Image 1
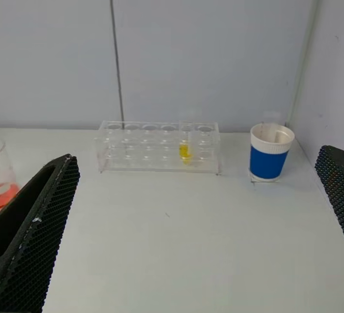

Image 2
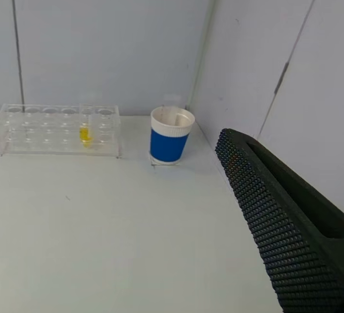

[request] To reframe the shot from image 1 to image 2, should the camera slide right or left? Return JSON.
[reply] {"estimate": "right"}
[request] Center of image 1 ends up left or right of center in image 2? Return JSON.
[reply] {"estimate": "left"}
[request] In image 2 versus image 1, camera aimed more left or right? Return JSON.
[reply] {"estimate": "right"}
